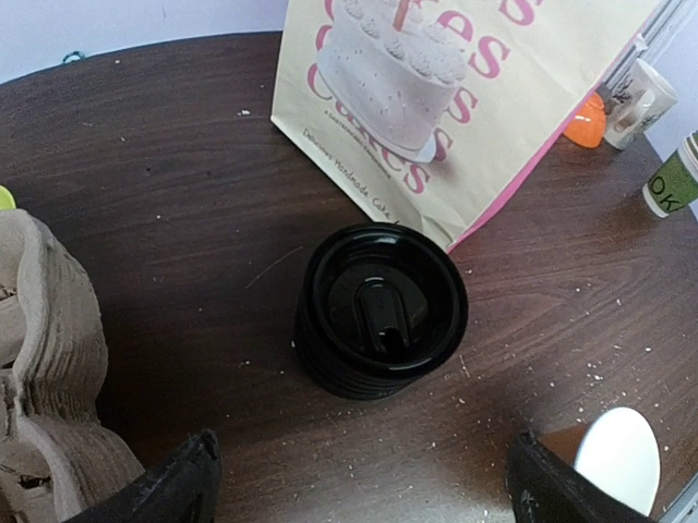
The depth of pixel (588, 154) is 447 millimetres.
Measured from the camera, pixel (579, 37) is 115 millimetres away.
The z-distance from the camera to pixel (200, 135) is 312 millimetres.
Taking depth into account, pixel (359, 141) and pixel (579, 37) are 180 millimetres apart.
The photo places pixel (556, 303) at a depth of 315 millimetres.
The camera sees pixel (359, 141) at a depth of 268 millimetres.
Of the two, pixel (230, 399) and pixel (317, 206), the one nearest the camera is pixel (230, 399).
